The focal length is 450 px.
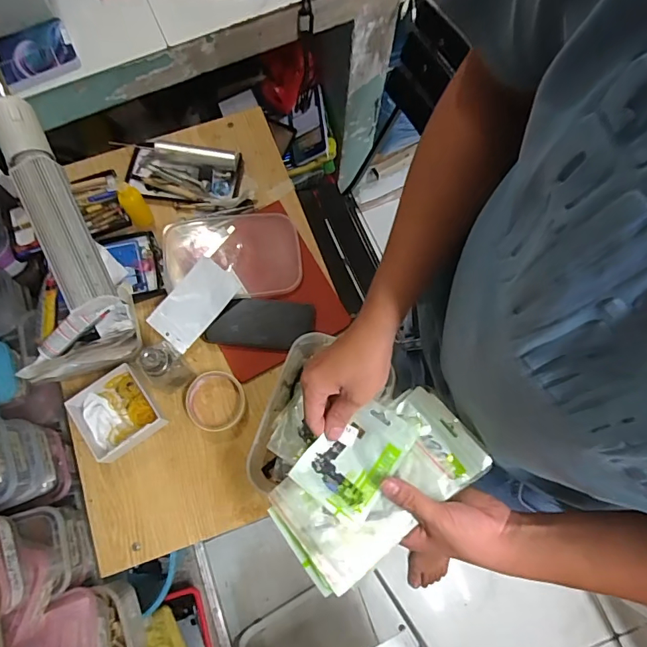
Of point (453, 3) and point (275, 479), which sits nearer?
point (453, 3)

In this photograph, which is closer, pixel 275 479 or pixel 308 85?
pixel 275 479

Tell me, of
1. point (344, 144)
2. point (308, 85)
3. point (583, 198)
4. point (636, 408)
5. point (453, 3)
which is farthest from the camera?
point (344, 144)

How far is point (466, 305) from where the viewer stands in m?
0.40

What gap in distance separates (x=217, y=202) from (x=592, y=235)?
61.0 cm

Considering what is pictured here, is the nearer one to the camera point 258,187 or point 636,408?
point 636,408

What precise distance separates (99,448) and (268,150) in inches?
21.59

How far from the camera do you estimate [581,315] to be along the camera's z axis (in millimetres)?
263

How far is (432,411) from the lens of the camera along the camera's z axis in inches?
18.60

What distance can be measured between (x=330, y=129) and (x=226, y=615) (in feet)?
4.18

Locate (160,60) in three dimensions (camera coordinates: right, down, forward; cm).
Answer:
(-26.9, -43.4, 73.4)

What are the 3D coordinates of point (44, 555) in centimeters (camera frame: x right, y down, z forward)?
(-37.9, 31.4, 57.6)

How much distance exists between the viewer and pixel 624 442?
0.27 meters

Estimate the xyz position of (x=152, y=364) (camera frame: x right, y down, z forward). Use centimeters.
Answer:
(-22.0, 5.3, 56.1)

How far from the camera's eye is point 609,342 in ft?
0.85

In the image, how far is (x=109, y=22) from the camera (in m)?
0.72

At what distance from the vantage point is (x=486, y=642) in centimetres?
120.1

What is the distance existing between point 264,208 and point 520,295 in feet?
1.75

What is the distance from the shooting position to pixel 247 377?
670mm

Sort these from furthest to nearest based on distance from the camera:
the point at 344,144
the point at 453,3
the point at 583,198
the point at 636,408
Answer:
the point at 344,144 > the point at 453,3 > the point at 636,408 > the point at 583,198

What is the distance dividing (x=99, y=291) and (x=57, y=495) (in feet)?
1.75

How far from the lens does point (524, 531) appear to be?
0.42m

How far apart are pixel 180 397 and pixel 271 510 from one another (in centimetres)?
26.8
